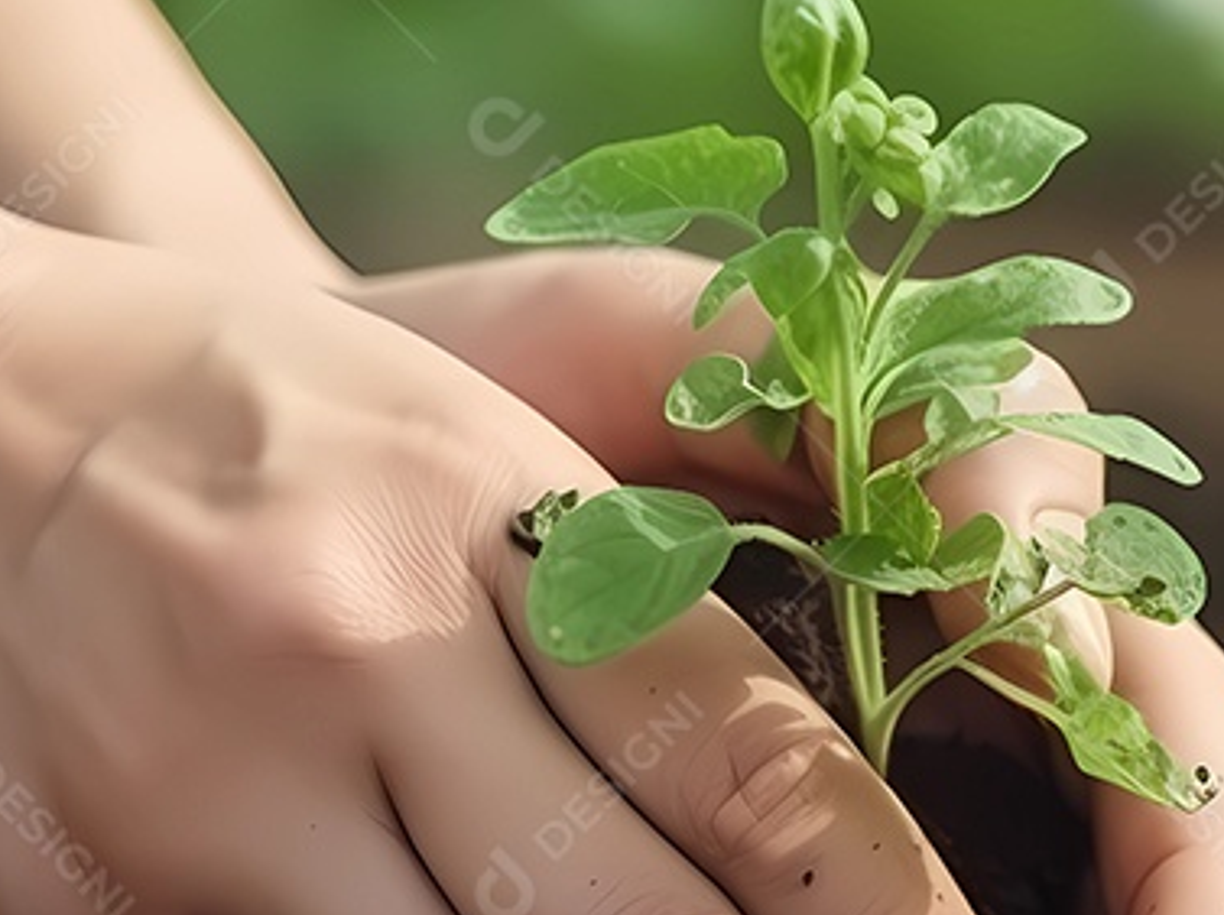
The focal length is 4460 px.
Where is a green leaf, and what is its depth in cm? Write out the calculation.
Pixel: (650, 189)
Edge pixels: (485, 225), (787, 163)
Size in pixels = √((787 − 485)² + (225 − 163)²) = 308 px
Physical size ≈ 4.0 cm
Depth = focal length × physical size / size in pixels = 4460 × 4.0 / 308 = 57.9 cm
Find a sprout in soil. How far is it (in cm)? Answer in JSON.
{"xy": [868, 390], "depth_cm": 58.7}
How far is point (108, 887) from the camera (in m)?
0.587
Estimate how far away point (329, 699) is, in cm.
58.0
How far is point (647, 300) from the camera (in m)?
0.652
